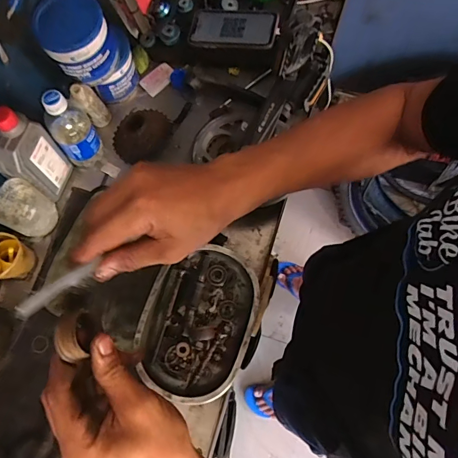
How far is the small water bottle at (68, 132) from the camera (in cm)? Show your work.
Edge pixels: (45, 91), (93, 163)
True size: about 13.8 cm
Apparent size = sqrt((93 - 45)^2 + (163 - 91)^2) = 87 px
Focal length: about 400 px
Distance from the camera = focal length * true size / apparent size = 400 * 13.8 / 87 = 63.4 cm
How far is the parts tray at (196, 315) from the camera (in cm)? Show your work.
Edge pixels: (207, 245), (207, 403)
True size: about 23.3 cm
Apparent size = 403 - 245 = 158 px
Distance from the camera = focal length * true size / apparent size = 400 * 23.3 / 158 = 59.0 cm
